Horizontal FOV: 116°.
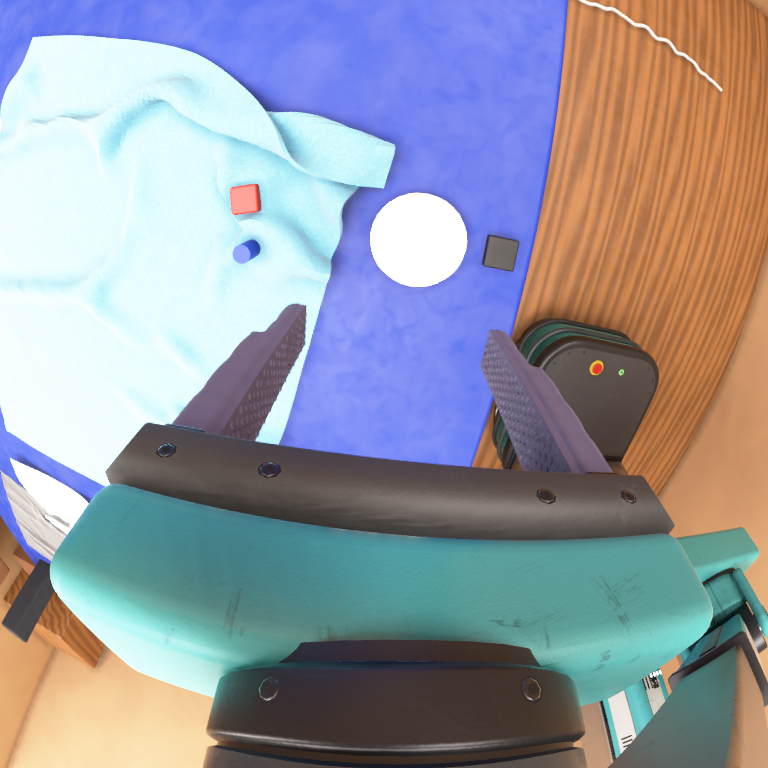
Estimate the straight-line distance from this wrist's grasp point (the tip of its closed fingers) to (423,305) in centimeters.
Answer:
21.7

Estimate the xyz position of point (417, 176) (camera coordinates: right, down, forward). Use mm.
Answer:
(34, -211, 343)

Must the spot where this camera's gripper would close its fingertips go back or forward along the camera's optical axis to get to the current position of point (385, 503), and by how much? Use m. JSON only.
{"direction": "back", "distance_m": 0.138}

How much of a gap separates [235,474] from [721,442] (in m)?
2.01

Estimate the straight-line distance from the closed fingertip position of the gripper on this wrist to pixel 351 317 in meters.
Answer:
0.22

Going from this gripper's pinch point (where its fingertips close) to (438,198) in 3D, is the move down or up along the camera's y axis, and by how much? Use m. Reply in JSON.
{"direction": "up", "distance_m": 0.160}

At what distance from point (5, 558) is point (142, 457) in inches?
77.56

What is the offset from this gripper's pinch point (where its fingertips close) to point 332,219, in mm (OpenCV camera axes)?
(-58, -137, 142)

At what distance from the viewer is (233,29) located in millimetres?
255

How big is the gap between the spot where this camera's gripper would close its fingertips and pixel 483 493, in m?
0.14

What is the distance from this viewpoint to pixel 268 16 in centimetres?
25.0

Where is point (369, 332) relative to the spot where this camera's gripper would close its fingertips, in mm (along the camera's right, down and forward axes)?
(-23, -32, 222)

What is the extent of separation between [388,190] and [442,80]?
13.5 cm

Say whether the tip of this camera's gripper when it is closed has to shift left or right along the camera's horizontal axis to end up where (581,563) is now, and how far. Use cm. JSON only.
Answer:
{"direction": "right", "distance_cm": 2.9}

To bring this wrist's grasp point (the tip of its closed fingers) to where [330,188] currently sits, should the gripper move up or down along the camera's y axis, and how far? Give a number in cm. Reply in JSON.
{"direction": "up", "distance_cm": 16.2}

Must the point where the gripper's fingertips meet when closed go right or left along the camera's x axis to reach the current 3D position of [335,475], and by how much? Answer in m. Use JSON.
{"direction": "left", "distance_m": 0.017}

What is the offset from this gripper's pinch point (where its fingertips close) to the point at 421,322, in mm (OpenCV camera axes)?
(35, -43, 214)

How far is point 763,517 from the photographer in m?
0.91

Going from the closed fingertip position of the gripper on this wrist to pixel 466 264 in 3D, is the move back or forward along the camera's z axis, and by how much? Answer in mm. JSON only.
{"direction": "forward", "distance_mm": 180}

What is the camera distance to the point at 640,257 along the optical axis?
1.07m
